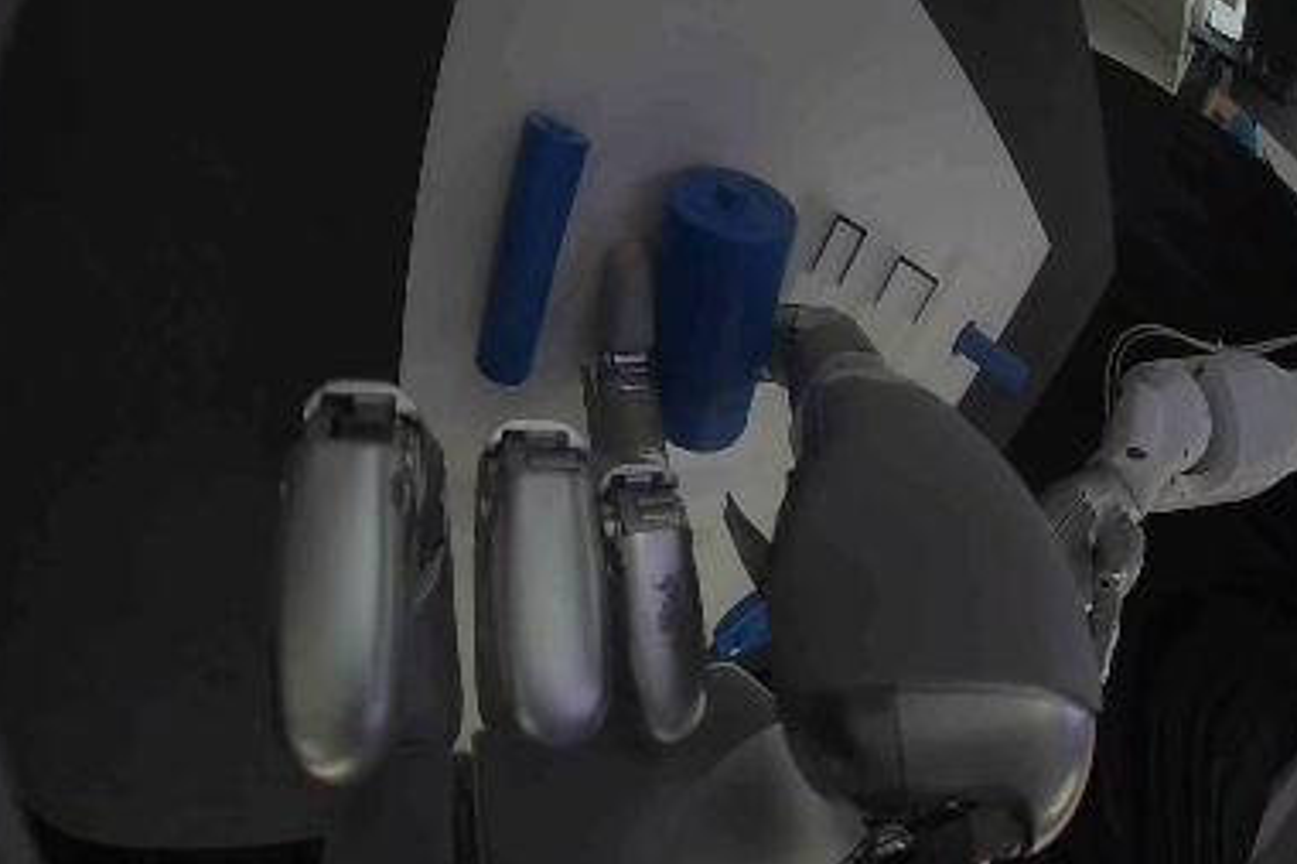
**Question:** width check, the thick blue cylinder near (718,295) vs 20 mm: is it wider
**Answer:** yes

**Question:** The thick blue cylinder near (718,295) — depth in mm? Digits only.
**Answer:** 104

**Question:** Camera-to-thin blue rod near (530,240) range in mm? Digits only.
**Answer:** 88

